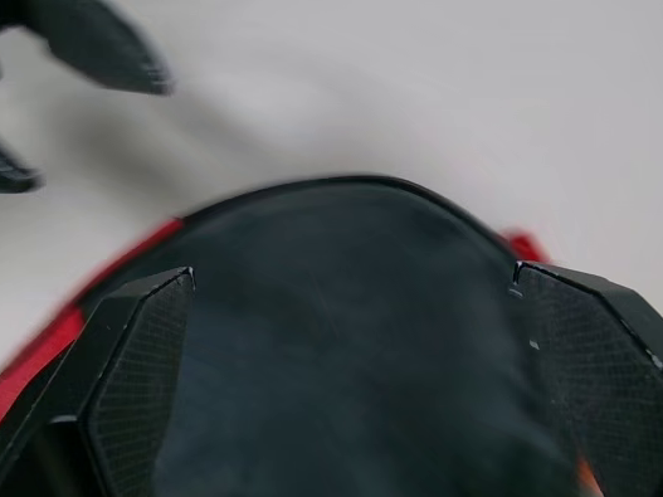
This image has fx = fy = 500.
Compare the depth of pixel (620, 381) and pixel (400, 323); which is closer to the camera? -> pixel (620, 381)
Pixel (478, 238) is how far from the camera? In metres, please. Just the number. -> 0.204
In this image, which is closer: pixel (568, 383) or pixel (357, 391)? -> pixel (568, 383)
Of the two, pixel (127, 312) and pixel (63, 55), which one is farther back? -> pixel (63, 55)
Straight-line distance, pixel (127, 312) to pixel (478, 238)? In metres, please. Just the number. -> 0.159
